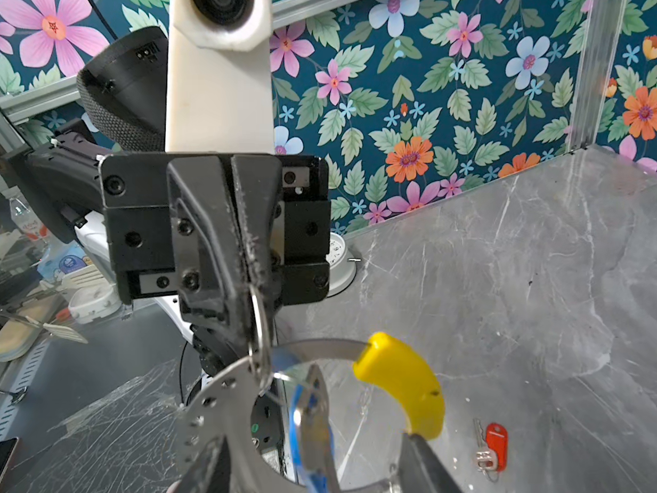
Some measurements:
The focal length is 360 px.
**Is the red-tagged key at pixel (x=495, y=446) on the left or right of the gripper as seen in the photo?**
Right

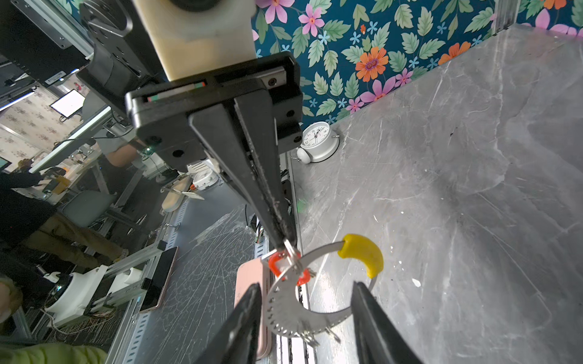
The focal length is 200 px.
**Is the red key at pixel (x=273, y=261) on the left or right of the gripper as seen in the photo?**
Left

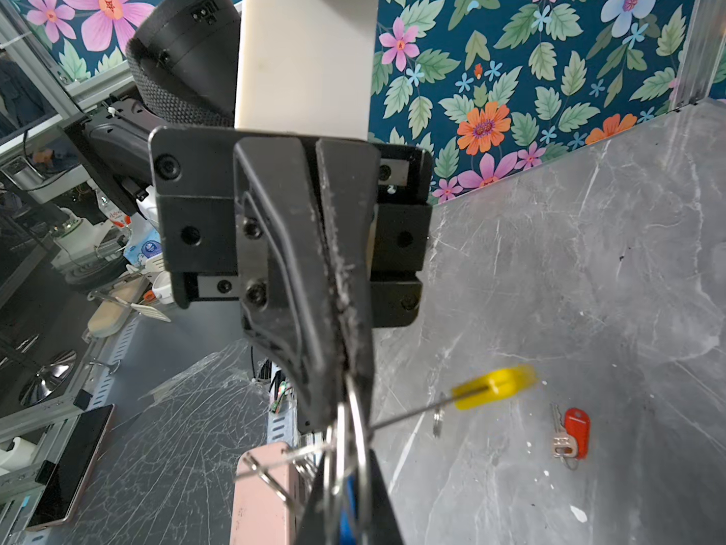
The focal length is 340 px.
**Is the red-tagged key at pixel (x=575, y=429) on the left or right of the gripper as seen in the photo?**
Right

